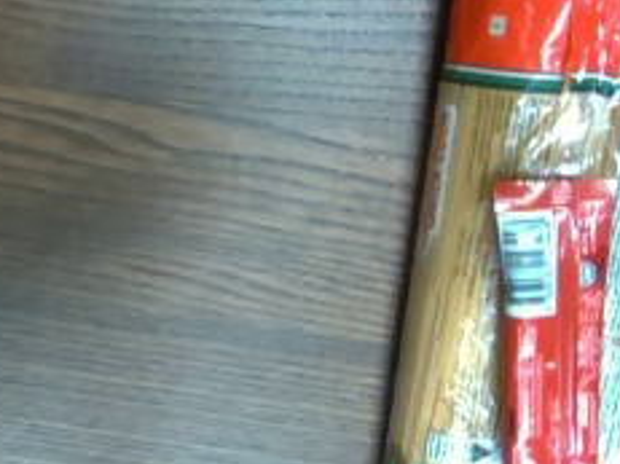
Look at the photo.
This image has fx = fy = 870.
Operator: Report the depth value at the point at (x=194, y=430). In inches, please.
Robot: The camera is 12.5 in from the point at (x=194, y=430).
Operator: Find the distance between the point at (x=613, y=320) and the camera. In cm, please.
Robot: Depth: 29.5 cm.
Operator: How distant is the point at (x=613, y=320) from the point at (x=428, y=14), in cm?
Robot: Looks like 11.2 cm.
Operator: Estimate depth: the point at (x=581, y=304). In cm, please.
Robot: Maybe 28.5 cm.
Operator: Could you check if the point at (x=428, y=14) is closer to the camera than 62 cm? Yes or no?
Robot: yes
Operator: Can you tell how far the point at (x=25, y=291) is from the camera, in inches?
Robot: I'd say 11.5 in.
